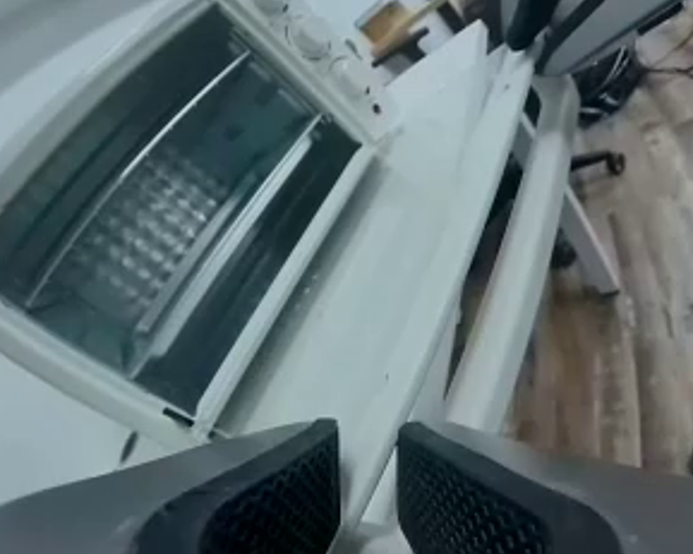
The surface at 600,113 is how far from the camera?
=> 121.2cm
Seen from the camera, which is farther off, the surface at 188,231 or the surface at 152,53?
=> The surface at 188,231
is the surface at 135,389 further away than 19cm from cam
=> Yep
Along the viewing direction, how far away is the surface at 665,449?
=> 57.0cm
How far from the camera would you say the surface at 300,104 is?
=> 36.7cm
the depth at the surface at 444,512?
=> 7.7cm
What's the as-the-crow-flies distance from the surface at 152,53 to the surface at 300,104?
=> 16.1cm
